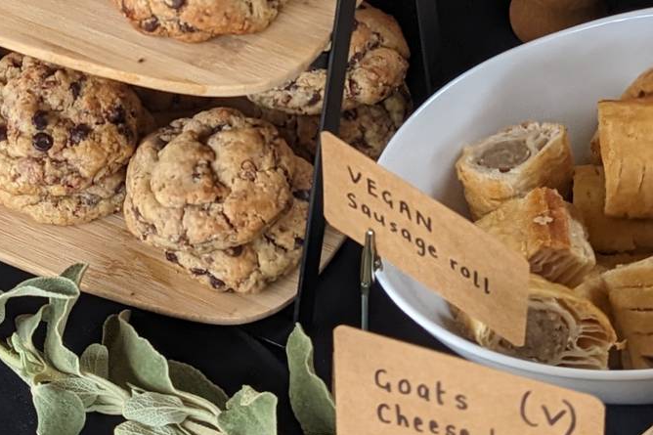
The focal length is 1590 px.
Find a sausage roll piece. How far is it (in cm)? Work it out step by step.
Position in the image: (554, 328)
Edge pixels: (458, 321), (615, 336)
Apparent span = √((615 - 458)² + (336 - 321)²) = 158 px
Physical span ≈ 5.6 cm
Depth = focal length · physical span / apparent span = 1590 · 5.6 / 158 = 56.4 cm
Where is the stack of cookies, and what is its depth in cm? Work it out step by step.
Position in the image: (220, 199)
Edge pixels: (142, 143), (300, 256)
Apparent span = √((300 - 142)² + (256 - 143)²) = 194 px
Physical span ≈ 8.1 cm
Depth = focal length · physical span / apparent span = 1590 · 8.1 / 194 = 66.4 cm
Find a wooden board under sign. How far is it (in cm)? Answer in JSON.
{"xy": [70, 243], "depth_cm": 71.8}
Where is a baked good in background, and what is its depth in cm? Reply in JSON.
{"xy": [53, 139], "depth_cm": 68.2}
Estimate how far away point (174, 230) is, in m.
0.651
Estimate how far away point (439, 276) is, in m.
0.546
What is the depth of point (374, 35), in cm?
67.6
